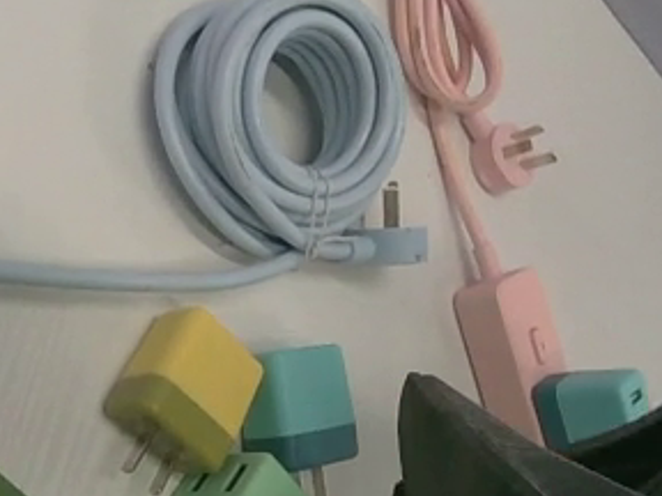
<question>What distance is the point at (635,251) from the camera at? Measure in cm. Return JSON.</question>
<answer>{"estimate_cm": 64.0}</answer>
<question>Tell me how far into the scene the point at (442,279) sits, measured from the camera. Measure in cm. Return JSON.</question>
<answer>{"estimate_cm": 46.2}</answer>
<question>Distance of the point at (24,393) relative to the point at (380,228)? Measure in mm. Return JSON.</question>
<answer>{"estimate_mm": 167}</answer>
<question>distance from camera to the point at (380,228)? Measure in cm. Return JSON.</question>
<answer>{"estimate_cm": 38.3}</answer>
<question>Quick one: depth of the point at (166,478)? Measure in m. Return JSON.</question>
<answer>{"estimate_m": 0.304}</answer>
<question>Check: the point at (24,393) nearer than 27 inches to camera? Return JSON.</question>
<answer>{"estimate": true}</answer>
